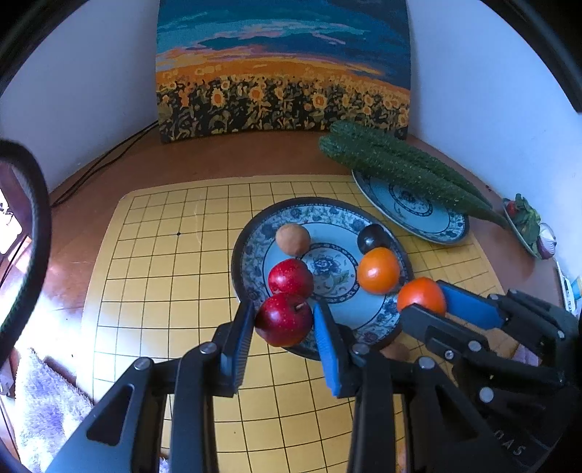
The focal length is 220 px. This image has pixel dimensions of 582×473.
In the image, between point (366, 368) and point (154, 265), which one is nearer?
point (366, 368)

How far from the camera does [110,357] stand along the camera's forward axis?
4.57 inches

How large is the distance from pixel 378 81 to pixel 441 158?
22.5 cm

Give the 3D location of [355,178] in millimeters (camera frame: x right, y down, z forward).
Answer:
(82, -79, 232)

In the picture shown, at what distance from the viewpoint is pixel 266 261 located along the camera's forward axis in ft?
0.575

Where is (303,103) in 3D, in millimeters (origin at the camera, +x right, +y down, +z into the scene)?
(37, -247, 321)

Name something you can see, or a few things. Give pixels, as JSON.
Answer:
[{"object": "purple fuzzy cloth", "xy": [39, 411]}]

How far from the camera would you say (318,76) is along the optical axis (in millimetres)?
296

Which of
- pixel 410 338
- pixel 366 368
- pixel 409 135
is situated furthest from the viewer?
pixel 409 135

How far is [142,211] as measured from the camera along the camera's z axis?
206mm

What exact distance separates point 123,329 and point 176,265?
0.234 ft

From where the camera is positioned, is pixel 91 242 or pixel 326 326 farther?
pixel 91 242

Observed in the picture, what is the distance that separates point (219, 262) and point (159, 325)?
0.070 m

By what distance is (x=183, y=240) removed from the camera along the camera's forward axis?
0.187 metres

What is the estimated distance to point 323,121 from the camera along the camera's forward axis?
13.64 inches

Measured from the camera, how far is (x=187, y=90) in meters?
0.265

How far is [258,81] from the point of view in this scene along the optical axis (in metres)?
0.285

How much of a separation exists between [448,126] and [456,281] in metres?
0.424
